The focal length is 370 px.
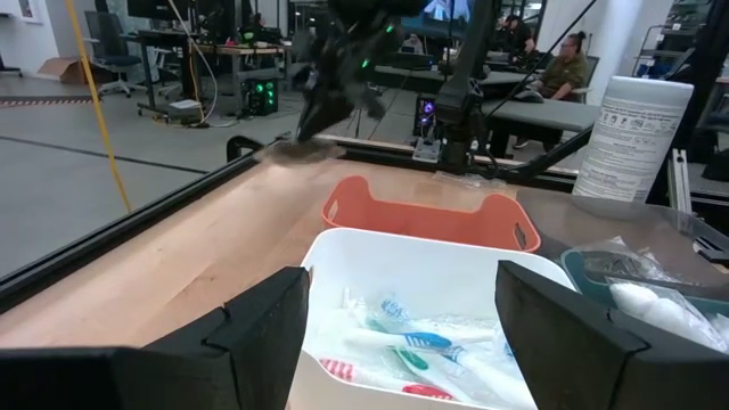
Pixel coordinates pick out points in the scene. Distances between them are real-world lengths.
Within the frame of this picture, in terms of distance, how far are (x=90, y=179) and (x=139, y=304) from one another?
2543 mm

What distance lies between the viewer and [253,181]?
0.601 m

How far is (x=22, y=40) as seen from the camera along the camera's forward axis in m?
4.311

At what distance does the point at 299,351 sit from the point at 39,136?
13.125 feet

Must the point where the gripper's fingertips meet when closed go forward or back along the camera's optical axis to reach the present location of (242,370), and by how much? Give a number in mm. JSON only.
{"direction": "back", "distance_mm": 47}

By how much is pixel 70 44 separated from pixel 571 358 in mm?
6063

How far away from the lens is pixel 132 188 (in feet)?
7.349

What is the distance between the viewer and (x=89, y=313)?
0.309 m

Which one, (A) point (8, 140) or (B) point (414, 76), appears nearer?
(B) point (414, 76)

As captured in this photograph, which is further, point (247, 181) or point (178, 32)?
point (178, 32)

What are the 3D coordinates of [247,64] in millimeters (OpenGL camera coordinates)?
(-1299, 1570, -3975)

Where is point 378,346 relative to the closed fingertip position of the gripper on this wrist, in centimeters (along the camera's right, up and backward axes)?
(-0.1, -9.0, -18.4)

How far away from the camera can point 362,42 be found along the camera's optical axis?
18.27 inches

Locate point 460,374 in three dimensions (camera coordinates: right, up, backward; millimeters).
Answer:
(67, -118, -263)

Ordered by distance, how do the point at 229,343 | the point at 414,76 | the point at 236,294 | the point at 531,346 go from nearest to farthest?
1. the point at 229,343
2. the point at 531,346
3. the point at 236,294
4. the point at 414,76

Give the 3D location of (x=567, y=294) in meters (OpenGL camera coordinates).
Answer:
(0.044, -0.019, -0.081)

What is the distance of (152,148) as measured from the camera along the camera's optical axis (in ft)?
9.612

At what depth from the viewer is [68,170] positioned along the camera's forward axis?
2.421 metres

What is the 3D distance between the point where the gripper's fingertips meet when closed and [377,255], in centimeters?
21.4

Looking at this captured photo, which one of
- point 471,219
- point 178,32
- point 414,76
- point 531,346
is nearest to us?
point 531,346

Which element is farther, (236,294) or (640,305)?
(236,294)

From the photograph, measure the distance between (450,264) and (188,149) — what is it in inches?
122.40

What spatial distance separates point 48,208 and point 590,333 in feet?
8.401

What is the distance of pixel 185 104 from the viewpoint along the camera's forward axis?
3598 millimetres

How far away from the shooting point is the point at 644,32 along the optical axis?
3.456m

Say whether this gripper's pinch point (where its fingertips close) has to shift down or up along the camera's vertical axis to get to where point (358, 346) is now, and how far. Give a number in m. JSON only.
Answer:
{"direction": "down", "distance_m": 0.091}

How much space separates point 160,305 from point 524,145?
1005mm
